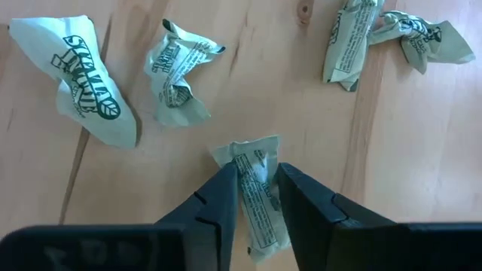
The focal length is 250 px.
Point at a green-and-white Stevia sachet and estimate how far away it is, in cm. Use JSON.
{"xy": [184, 50], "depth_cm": 9.5}
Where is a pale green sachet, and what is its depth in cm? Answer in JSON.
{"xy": [434, 44], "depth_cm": 11.6}
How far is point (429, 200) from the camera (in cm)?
12.8
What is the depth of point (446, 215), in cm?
12.9
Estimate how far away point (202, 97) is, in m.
0.109
